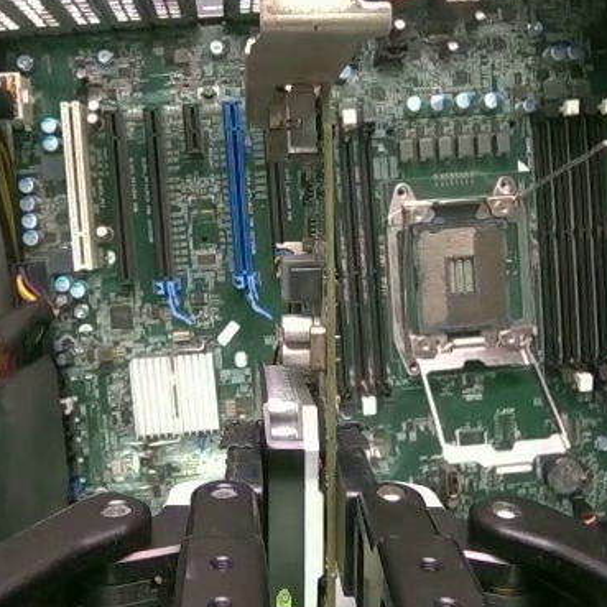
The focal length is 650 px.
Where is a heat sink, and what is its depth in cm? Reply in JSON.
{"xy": [173, 395], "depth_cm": 34.0}
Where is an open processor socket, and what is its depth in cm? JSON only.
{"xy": [456, 275], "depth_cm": 34.6}
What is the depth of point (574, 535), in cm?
9.3
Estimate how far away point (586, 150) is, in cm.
34.5
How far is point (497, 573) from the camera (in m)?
0.095
